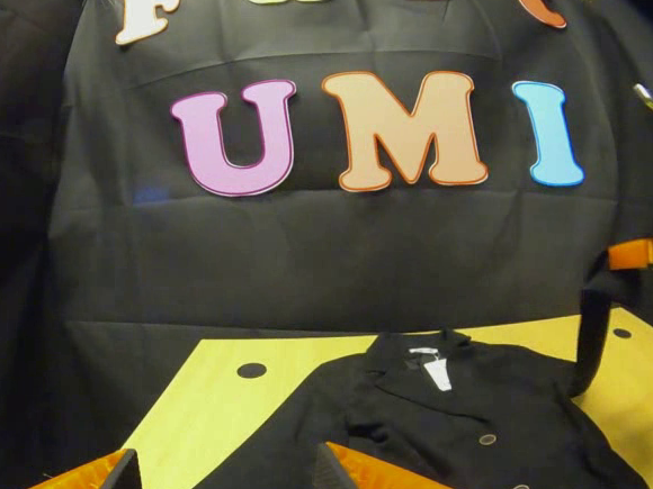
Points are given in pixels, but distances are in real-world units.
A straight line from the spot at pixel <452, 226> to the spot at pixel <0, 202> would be 38 inches long.
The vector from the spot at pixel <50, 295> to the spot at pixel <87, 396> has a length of 13 inches.
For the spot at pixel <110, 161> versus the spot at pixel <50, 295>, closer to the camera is the spot at pixel <50, 295>.
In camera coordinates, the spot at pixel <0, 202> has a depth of 20 inches.
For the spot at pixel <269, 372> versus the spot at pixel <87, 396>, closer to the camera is the spot at pixel <269, 372>.
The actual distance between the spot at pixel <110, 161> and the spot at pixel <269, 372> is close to 27 inches.
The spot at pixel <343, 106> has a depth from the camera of 28 inches.
